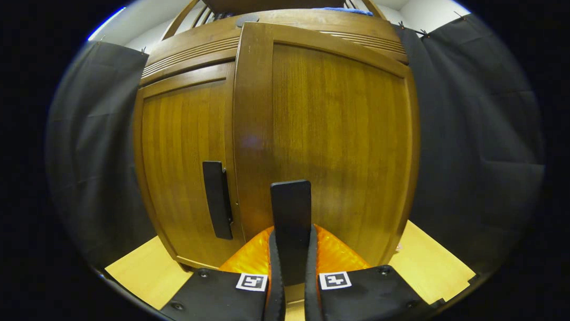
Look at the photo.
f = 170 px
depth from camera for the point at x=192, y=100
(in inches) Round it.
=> ~10 in
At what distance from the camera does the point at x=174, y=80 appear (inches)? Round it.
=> ~9 in
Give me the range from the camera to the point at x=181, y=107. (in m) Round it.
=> ~0.25 m
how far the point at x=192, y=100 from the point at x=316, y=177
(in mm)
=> ~244 mm
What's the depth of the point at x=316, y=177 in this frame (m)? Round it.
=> ~0.19 m
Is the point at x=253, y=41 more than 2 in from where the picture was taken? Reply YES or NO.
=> YES
